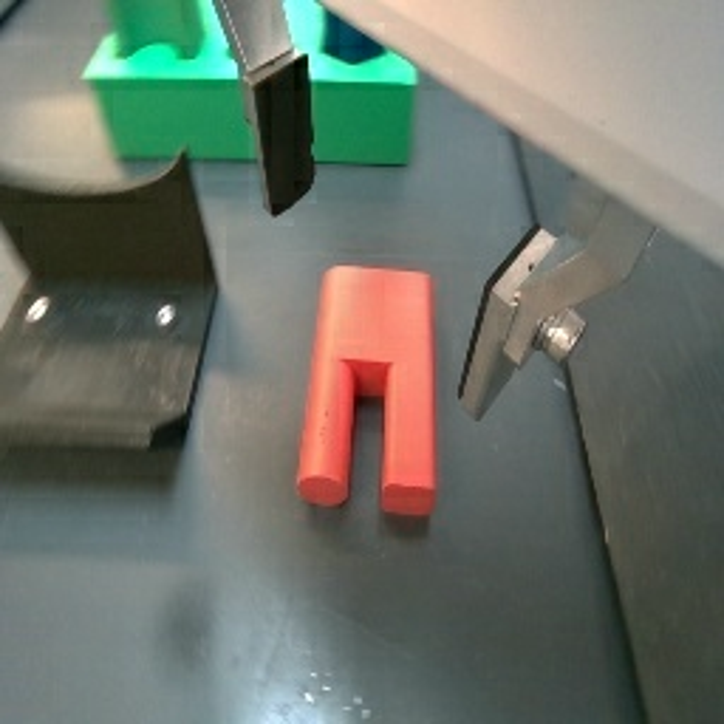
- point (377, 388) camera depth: 23.5 centimetres.
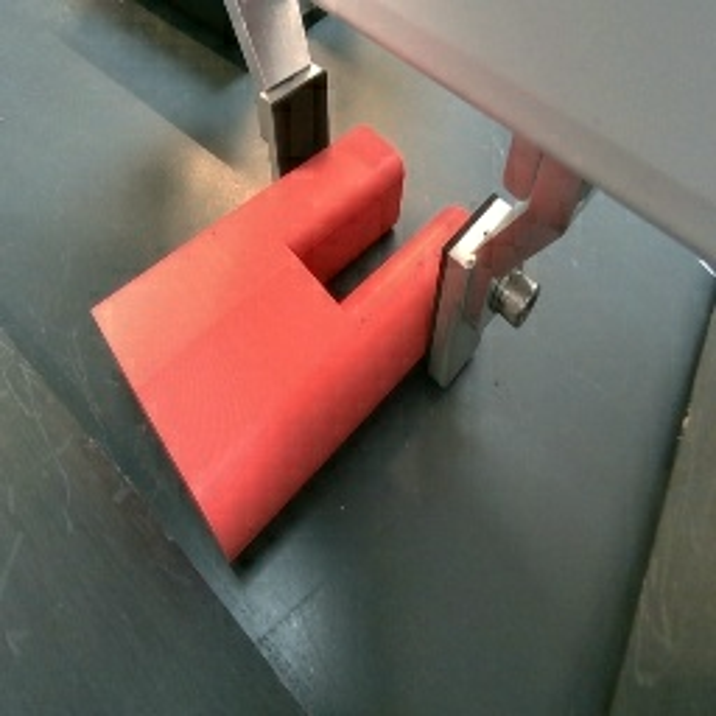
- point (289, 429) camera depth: 11.3 centimetres.
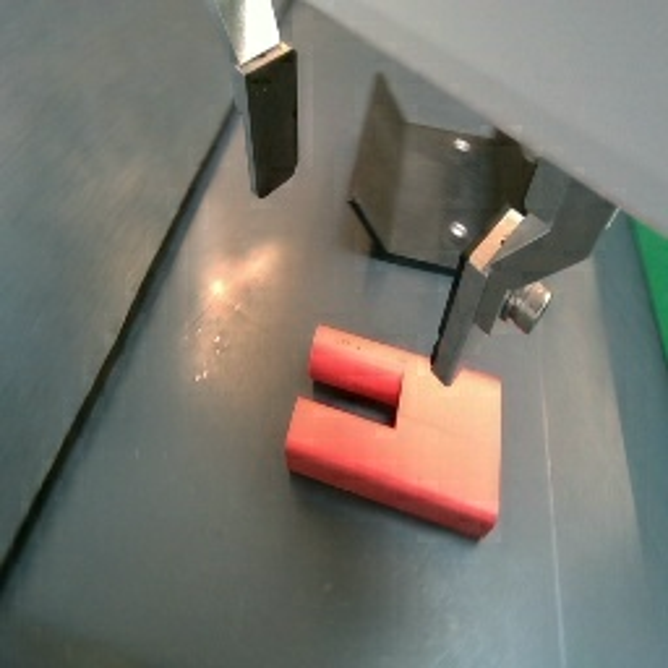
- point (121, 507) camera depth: 20.4 centimetres.
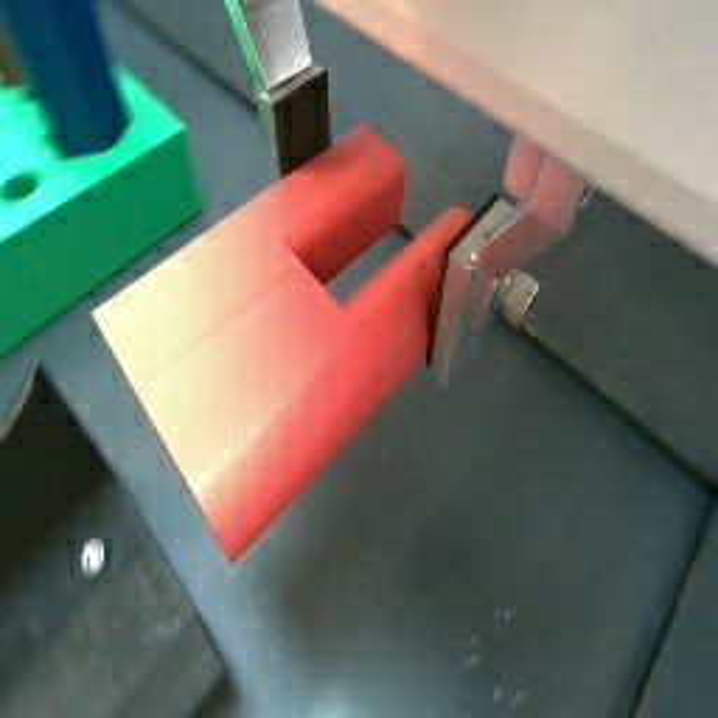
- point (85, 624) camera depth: 18.5 centimetres.
